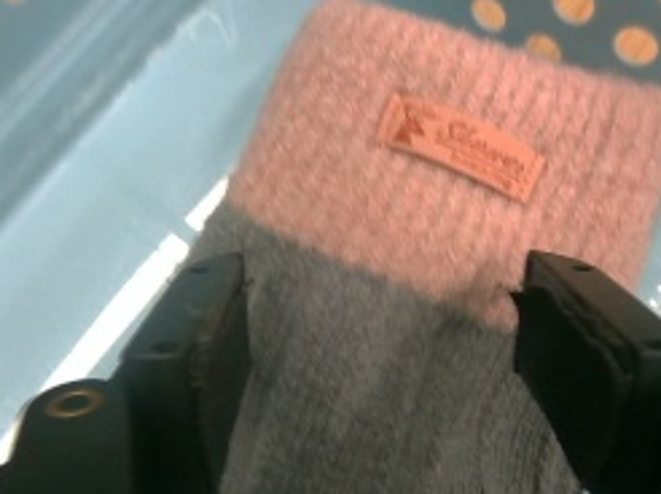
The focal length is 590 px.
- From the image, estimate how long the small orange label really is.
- ~3.6 cm
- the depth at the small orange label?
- ~12.7 cm
